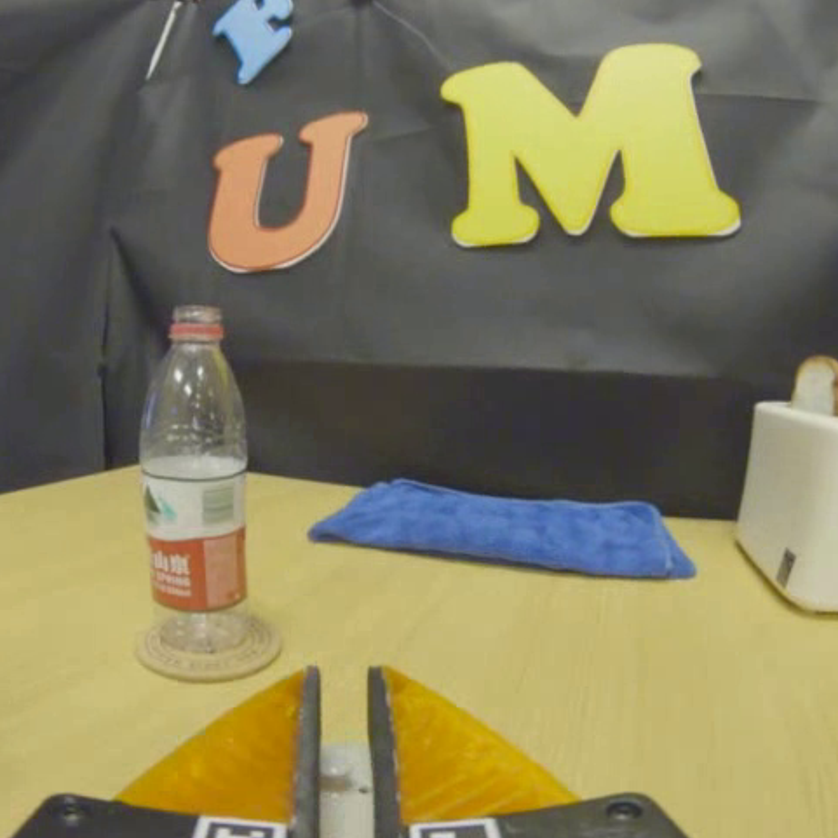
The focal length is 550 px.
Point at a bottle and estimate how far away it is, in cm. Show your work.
Location: (194, 403)
Endpoints: (142, 482), (245, 480)
Apparent span = √((245 - 142)² + (482 - 480)²) = 103 px
Physical span ≈ 6.0 cm
Distance from the camera = focal length × physical span / apparent span = 550 × 6.0 / 103 = 32.0 cm
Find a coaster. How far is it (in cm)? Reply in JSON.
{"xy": [185, 664], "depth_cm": 28.9}
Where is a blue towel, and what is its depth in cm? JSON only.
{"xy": [589, 539], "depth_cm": 48.3}
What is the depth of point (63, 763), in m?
0.186
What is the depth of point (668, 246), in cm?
51.0
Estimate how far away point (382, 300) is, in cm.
72.8
